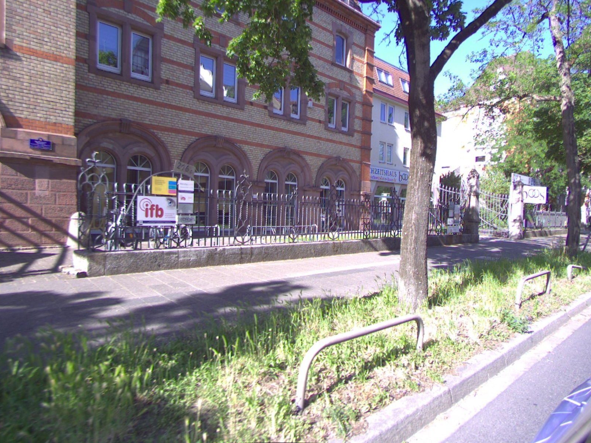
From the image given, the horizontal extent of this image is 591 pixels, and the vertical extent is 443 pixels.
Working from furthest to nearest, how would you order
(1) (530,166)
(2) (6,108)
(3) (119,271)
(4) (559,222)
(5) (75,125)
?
(1) (530,166) → (4) (559,222) → (5) (75,125) → (2) (6,108) → (3) (119,271)

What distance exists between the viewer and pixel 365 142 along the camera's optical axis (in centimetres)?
1966

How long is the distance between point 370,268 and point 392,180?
23.8 metres

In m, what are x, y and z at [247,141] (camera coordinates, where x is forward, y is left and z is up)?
(14.72, 1.94, 3.12)

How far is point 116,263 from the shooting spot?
19.4 feet

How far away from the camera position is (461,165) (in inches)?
1851

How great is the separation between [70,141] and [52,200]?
145 centimetres

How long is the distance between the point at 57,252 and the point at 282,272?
496 centimetres

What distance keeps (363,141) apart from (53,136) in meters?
14.7

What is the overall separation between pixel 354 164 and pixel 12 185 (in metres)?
14.9

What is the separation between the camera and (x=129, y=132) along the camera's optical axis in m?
11.7

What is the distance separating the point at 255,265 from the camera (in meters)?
7.34

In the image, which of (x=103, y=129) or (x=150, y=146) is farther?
(x=150, y=146)

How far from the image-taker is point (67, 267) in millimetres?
5836

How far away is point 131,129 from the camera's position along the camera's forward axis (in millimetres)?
11692

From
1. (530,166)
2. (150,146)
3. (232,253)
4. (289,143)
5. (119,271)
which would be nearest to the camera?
(119,271)

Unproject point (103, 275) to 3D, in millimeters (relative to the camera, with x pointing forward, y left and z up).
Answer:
(5760, 3068, -832)

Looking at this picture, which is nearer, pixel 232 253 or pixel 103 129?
pixel 232 253

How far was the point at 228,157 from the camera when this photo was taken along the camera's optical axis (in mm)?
14318

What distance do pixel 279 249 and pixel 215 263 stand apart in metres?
1.66

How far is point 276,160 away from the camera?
16.0 m

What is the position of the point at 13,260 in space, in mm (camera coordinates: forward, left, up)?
(6653, 5252, -710)

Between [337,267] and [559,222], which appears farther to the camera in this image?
[559,222]
